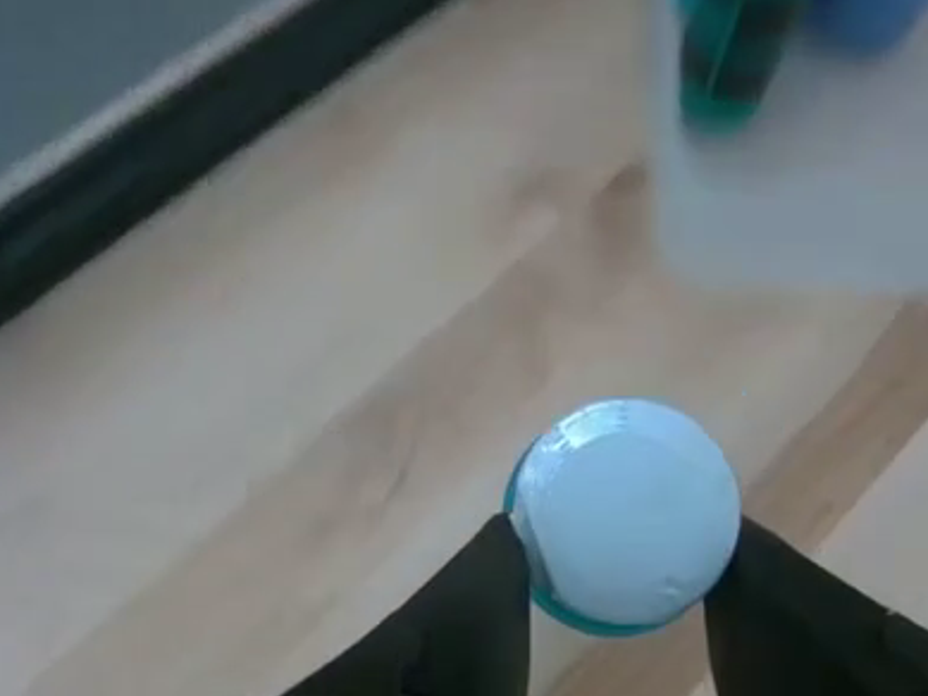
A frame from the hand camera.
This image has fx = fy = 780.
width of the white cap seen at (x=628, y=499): 0.026 meters.
